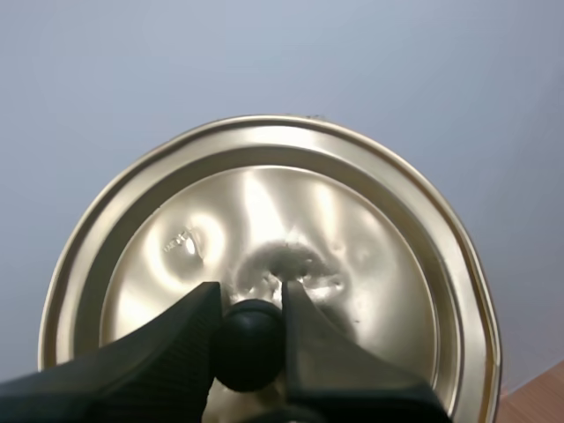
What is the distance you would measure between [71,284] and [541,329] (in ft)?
2.067

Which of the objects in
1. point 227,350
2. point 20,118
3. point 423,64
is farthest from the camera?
point 423,64

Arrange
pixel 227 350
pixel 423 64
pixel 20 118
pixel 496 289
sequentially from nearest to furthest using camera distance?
pixel 227 350 < pixel 20 118 < pixel 423 64 < pixel 496 289

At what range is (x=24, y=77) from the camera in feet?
0.959

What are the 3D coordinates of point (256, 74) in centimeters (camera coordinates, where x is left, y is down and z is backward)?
(3.0, -13.1, -32.8)

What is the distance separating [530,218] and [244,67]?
41.4cm

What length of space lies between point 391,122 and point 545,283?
354 millimetres

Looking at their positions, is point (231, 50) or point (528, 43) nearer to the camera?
point (231, 50)

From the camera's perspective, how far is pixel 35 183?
0.315 metres

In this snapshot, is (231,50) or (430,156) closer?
(231,50)

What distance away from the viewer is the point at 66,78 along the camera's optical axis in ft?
0.977

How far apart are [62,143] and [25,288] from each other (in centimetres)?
15.4

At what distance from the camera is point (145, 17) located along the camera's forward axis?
297mm

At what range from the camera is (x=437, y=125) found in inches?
15.14

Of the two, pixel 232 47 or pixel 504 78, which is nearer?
pixel 232 47

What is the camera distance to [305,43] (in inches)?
12.99

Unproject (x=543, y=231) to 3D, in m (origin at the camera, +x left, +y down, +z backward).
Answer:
(-0.350, 0.028, -0.466)

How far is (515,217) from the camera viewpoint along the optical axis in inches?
17.64

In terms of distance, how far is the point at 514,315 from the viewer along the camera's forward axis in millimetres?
500

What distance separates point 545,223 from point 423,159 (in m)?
0.220

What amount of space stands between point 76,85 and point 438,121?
366 millimetres

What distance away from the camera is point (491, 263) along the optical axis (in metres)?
0.462

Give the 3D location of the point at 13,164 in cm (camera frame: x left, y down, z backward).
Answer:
(24.9, -4.2, -30.7)
